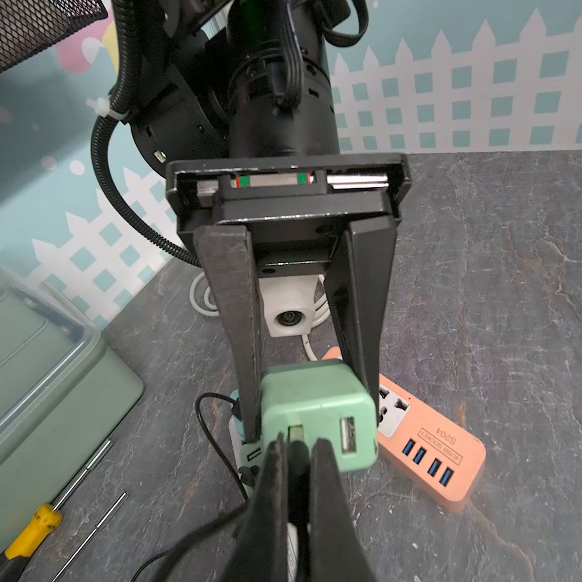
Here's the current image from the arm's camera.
Q1. Tell me the distance from the camera to the green charger block.
A1. 11.5 cm

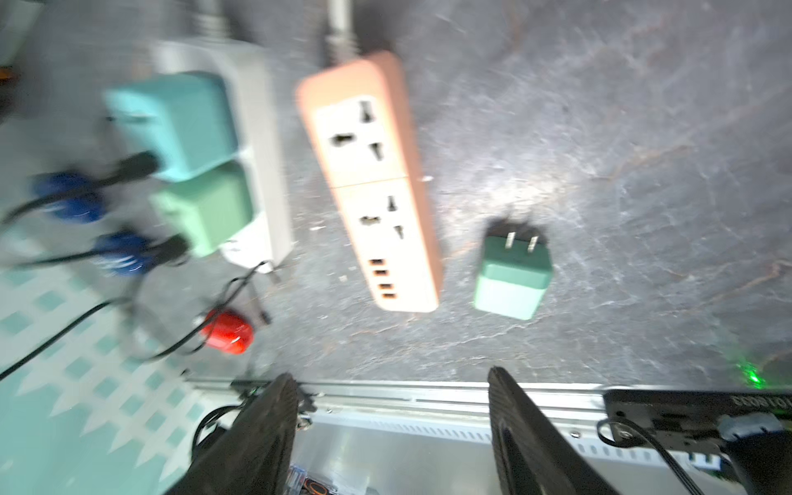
Q2. Tell me the distance from the camera to the orange strip.
A2. 16.9 cm

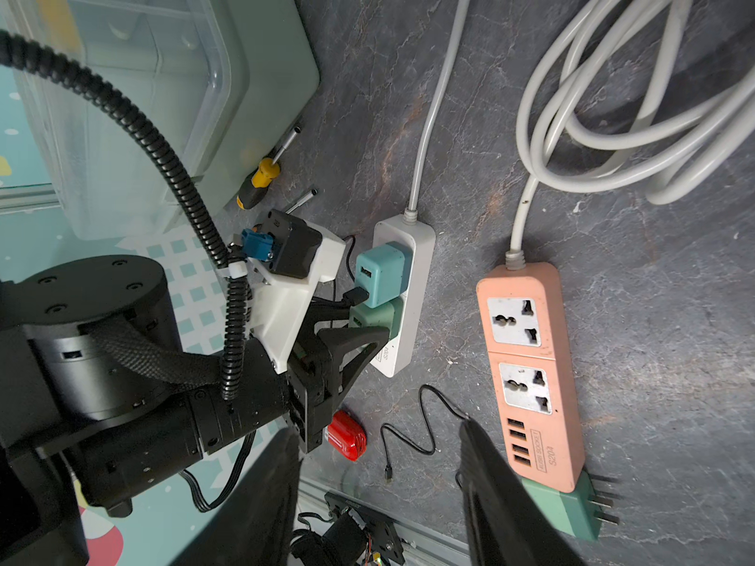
Q3. Tell me the distance from the camera to the mint adapter @ (381, 316).
A3. 28.8 cm

